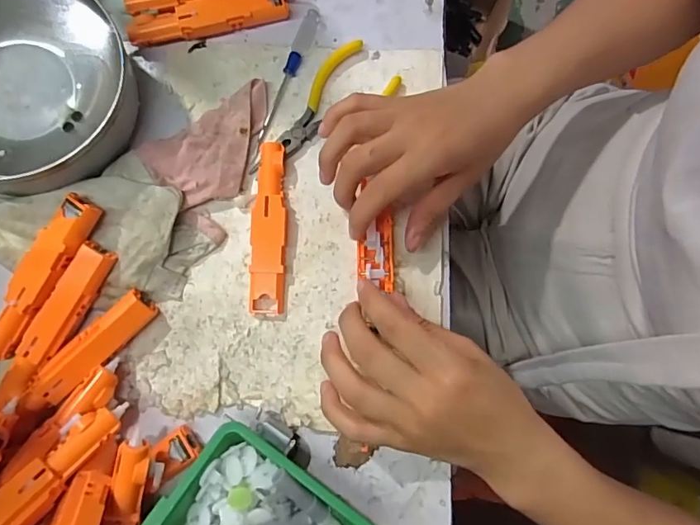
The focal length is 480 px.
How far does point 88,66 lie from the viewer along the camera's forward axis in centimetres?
30.6

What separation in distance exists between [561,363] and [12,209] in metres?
0.403

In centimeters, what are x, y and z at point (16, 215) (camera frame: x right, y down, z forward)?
(-22.1, -3.1, 30.3)

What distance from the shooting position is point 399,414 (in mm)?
261

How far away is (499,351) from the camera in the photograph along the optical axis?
451 millimetres

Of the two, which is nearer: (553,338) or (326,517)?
(326,517)

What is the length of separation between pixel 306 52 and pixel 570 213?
0.240 meters

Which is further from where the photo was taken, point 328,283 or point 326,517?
point 328,283

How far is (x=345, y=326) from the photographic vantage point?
0.277 metres

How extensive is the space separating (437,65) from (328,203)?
135mm

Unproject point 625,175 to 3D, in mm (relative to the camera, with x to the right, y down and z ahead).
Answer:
(204, -66, 360)

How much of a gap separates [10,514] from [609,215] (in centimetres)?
41.7

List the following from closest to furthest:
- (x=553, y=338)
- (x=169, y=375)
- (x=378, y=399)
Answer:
(x=378, y=399) → (x=169, y=375) → (x=553, y=338)

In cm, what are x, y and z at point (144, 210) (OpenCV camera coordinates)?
(-13.9, -3.6, 31.2)

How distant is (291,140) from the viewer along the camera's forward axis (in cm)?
33.8

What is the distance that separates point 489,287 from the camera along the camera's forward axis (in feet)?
1.528

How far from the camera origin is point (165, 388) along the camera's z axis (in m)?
0.318

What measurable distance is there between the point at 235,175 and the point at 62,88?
13.1 cm

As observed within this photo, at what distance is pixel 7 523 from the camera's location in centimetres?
24.1

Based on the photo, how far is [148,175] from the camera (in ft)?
1.046

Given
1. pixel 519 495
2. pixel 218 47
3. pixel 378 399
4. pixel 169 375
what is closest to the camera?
pixel 378 399

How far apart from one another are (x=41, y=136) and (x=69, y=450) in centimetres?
19.9

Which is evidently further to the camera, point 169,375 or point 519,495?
point 169,375
